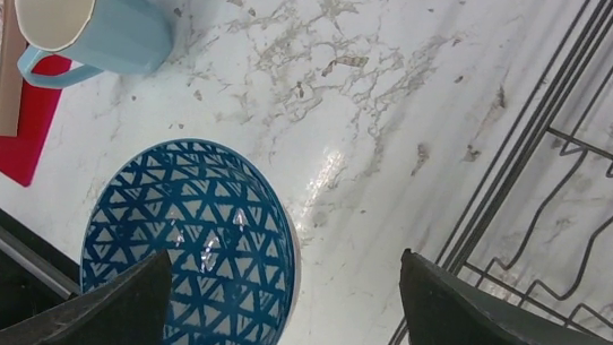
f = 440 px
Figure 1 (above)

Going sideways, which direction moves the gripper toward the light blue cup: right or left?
left
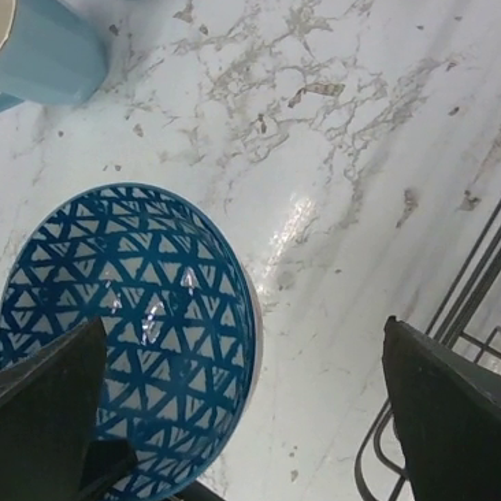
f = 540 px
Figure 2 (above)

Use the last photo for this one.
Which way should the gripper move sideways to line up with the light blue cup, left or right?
left
